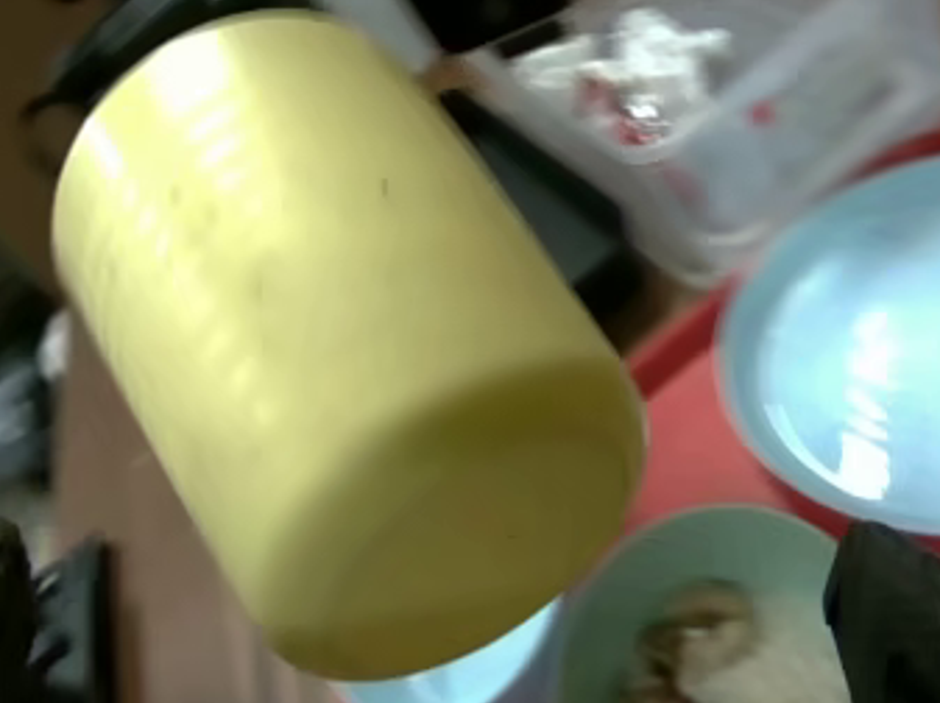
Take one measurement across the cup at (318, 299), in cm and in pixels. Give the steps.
True span ≈ 9.6 cm
Edges: (162, 46), (518, 623)
Span in pixels = √((518 − 162)² + (623 − 46)²) = 678 px
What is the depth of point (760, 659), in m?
0.32
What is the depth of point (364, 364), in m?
0.10
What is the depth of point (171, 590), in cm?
54.5
